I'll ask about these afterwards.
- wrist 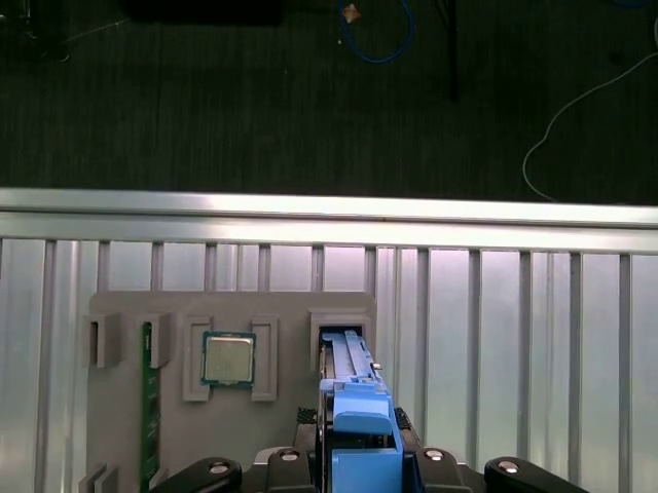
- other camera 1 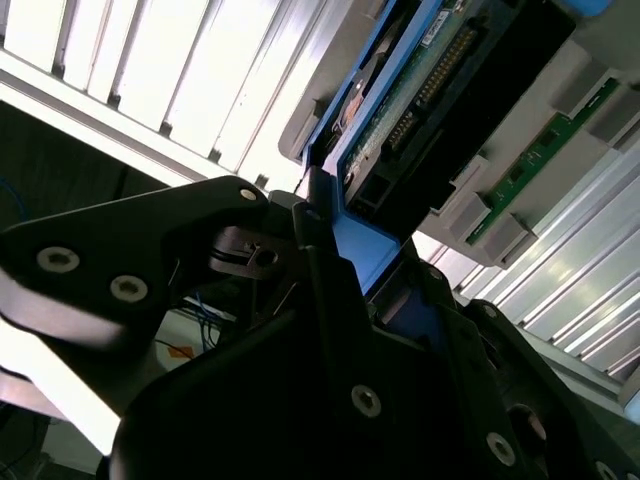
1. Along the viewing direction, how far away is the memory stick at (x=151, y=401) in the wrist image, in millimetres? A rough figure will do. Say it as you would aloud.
two hundred seventy-seven millimetres
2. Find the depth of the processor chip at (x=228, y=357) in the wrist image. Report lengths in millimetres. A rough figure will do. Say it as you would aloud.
two hundred seventy-nine millimetres
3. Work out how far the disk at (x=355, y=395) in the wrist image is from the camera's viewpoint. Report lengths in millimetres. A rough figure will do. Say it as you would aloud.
one hundred thirty-four millimetres
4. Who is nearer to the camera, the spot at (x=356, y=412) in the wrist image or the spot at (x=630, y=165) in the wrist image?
the spot at (x=356, y=412) in the wrist image
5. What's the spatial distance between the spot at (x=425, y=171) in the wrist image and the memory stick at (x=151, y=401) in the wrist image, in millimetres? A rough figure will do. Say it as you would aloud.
nine hundred ninety-eight millimetres
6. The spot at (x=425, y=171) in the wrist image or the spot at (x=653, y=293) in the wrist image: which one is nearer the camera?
the spot at (x=653, y=293) in the wrist image
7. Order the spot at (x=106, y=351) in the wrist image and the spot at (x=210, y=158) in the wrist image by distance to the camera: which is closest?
the spot at (x=106, y=351) in the wrist image
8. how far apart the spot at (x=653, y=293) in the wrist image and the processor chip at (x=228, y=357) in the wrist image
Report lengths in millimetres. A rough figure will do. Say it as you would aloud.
three hundred twenty-six millimetres
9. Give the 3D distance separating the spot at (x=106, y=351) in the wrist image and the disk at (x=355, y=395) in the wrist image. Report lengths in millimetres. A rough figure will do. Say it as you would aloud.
two hundred ten millimetres
